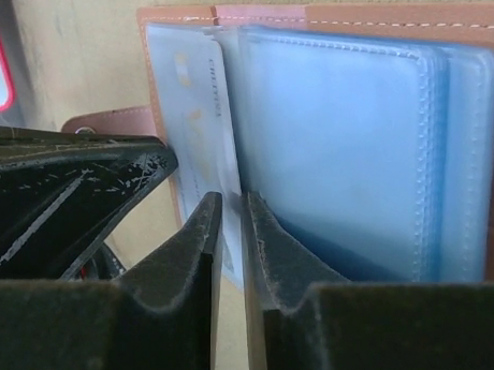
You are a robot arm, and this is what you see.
Operator: Give the along-axis distance from the fingertip plane to the sleeved credit card at x=186, y=102. I need it in cm. No need to be exact.
Robot: About 3 centimetres
Operator: Tell me if the tool tip is pointed at the sleeved credit card at x=186, y=102 with no more than 0.8 centimetres of miss. (yes/no)
Robot: No
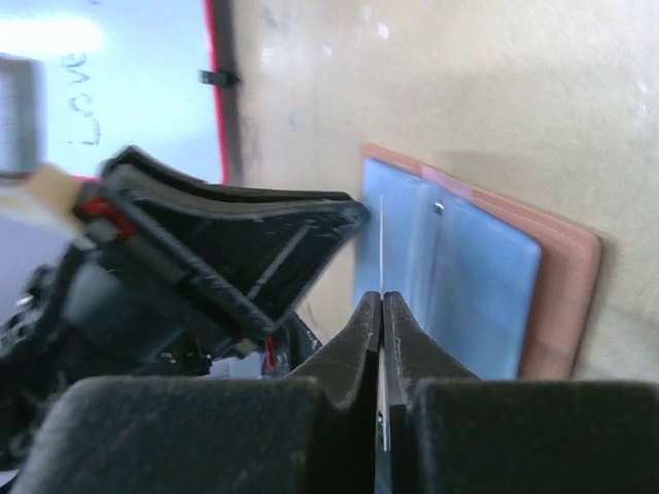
Operator: Give the along-axis distance from the fingertip plane to the credit card at x=382, y=242. I need it in cm. No need to be exact.
Robot: About 8 centimetres
Operator: Tell me if the tool tip is pointed at the credit card at x=382, y=242 with no more than 3 centimetres of miss. (yes/no)
Robot: No
